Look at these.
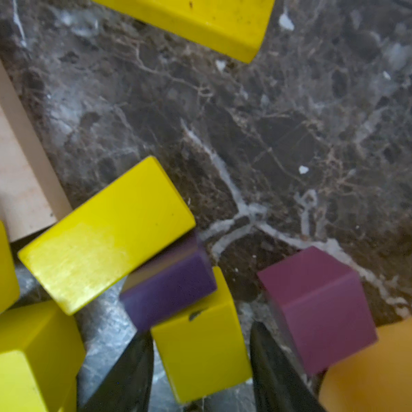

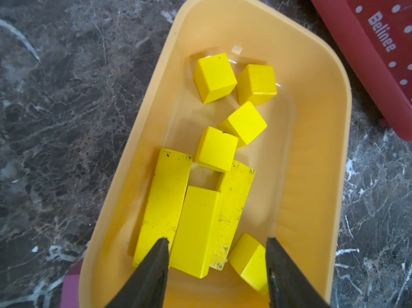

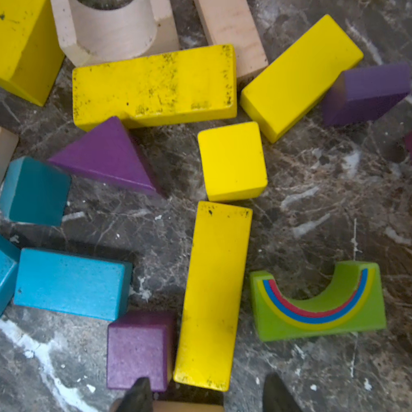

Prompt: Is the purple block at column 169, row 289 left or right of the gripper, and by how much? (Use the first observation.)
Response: left by 11 mm

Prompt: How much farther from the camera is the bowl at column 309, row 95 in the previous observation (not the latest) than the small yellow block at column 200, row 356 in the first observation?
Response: 124 mm

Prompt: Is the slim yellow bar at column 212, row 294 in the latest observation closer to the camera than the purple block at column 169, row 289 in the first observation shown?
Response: no

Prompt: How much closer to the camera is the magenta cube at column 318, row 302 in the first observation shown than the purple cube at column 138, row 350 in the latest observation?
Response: 48 mm

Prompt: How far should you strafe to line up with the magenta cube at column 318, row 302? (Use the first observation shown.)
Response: right by 41 mm

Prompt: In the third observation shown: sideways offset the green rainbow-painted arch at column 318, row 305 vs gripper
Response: right by 54 mm

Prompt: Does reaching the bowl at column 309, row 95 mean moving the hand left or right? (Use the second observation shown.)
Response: right

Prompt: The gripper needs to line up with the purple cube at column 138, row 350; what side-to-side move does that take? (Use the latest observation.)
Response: left by 33 mm

